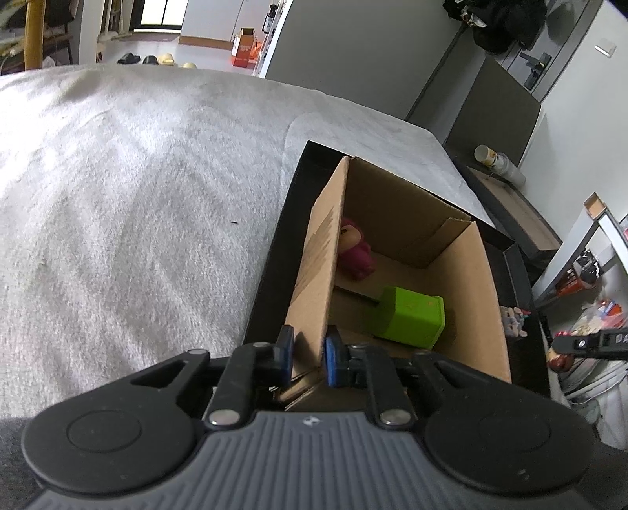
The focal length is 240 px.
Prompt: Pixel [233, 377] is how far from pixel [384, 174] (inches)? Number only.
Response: 7.4

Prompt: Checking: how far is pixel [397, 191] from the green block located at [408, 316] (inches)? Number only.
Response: 4.2

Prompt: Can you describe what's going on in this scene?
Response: A black gripper is reaching toward an open cardboard box with a couple of colorful items in it, set in front of a wide surface draped in pale fabric. Around it is a lived-in room, with a bottle and assorted clutter off to the right. In the far background, some footwear sits on the floor near a bright doorway.

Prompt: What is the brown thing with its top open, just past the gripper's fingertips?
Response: A cardboard box

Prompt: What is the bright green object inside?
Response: The bright green object is inside the open cardboard box.

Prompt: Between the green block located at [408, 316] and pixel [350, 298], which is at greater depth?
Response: pixel [350, 298]

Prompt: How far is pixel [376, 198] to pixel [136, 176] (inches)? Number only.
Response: 10.5

